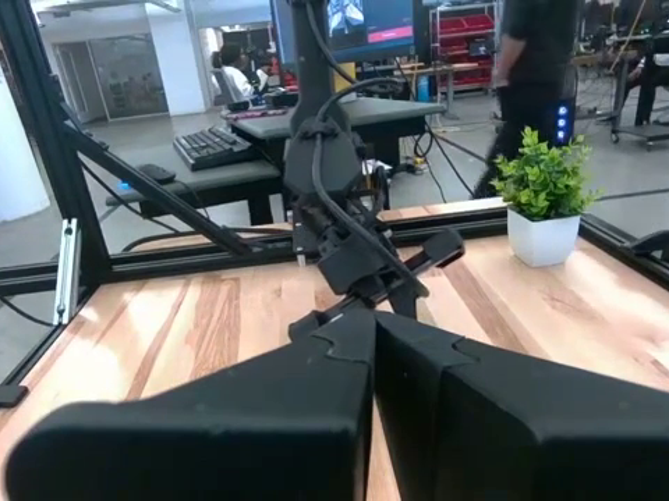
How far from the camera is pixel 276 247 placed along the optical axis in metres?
0.684

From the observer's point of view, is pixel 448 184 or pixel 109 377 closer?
pixel 109 377

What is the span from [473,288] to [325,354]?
52.3 cm

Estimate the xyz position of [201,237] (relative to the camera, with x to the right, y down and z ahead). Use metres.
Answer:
(-0.229, -0.023, 0.777)

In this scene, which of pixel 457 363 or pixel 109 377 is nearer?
pixel 457 363

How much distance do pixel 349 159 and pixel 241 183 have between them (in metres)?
0.617

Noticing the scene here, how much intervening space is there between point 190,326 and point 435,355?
20.41 inches

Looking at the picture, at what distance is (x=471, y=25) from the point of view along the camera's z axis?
186.88 inches

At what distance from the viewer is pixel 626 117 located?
4.037 meters

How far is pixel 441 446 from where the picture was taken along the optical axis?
64mm

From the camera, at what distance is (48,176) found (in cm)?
60.4

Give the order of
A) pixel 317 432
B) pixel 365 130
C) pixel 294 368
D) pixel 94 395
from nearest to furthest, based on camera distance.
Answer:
pixel 317 432 → pixel 294 368 → pixel 94 395 → pixel 365 130

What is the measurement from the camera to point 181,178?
38.31 inches

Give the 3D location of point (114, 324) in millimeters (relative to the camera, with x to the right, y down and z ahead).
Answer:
(-276, 94, 565)

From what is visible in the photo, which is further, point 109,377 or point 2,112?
point 2,112

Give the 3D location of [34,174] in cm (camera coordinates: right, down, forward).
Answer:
(-243.8, -61.7, 362.6)

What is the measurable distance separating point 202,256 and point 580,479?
0.692 m

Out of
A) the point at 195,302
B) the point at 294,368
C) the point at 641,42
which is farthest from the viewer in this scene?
the point at 641,42

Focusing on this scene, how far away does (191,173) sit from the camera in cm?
100.5

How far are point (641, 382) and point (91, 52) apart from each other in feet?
16.167

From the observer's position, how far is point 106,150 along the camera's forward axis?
61.1cm

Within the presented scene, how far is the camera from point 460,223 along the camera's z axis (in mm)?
735

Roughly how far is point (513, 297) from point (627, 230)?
2450 mm
